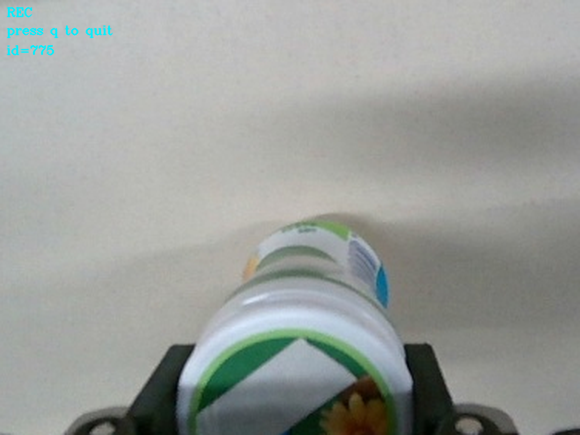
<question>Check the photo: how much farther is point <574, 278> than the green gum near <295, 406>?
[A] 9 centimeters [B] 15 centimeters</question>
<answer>A</answer>
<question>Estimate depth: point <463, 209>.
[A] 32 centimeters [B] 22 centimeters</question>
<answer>B</answer>
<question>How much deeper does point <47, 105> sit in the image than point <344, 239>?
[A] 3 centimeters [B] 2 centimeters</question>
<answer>A</answer>
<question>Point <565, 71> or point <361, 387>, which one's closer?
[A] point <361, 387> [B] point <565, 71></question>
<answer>A</answer>
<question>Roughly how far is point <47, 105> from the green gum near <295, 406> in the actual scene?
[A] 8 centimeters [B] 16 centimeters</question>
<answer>B</answer>
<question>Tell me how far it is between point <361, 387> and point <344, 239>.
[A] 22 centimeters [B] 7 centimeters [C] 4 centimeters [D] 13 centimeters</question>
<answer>B</answer>
